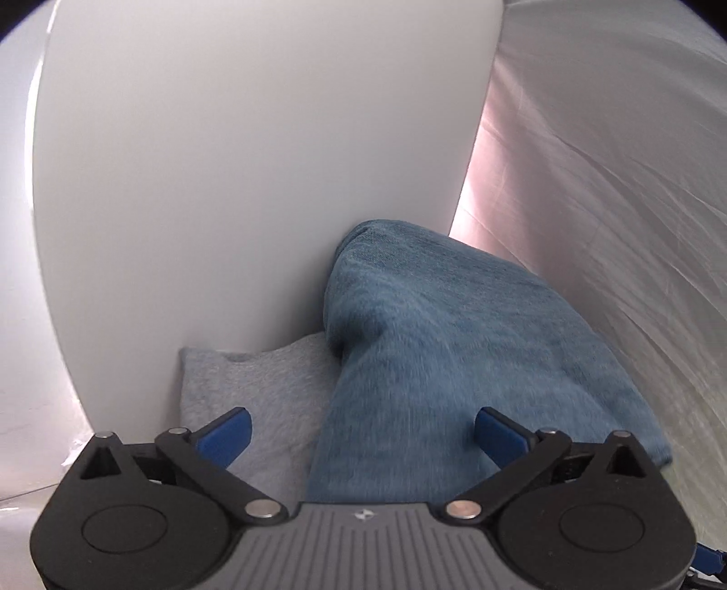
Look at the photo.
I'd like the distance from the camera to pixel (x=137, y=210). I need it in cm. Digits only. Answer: 14.7
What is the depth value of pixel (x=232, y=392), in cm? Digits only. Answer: 20.9
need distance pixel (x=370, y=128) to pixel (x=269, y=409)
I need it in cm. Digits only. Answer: 21.1
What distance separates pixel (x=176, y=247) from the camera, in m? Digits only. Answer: 0.174
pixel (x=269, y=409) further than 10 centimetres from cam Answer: Yes.
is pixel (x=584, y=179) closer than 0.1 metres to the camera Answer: No.
